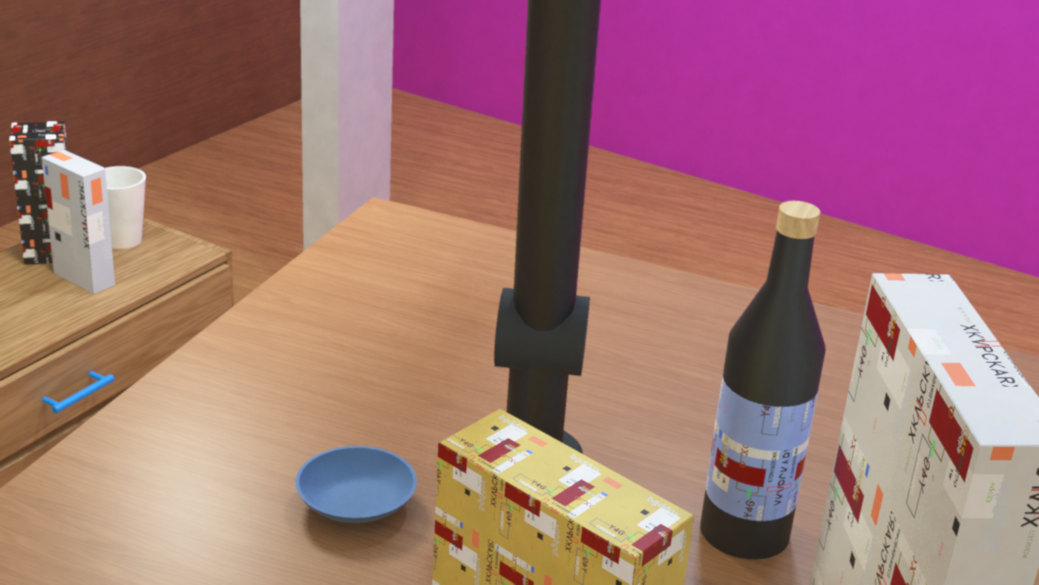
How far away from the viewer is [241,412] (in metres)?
1.32

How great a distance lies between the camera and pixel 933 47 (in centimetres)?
363.3

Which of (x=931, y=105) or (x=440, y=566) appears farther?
(x=931, y=105)

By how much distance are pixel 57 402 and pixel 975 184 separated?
2554mm

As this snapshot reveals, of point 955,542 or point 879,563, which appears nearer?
point 955,542

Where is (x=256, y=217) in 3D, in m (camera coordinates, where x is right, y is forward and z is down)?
(-0.688, 3.745, -0.197)

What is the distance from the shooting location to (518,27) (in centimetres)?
428.5

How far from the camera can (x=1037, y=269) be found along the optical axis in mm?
3709

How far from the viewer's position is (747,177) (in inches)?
159.91

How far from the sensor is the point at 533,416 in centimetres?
119.7

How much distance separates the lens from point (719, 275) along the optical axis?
3613mm

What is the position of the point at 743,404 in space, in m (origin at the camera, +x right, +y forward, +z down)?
(0.175, 1.119, 0.087)

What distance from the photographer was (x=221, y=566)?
1.13m

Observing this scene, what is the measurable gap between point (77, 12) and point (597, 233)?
4.720 ft

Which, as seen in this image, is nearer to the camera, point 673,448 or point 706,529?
point 706,529

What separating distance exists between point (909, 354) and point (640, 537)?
21.9 centimetres

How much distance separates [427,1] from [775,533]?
3469mm
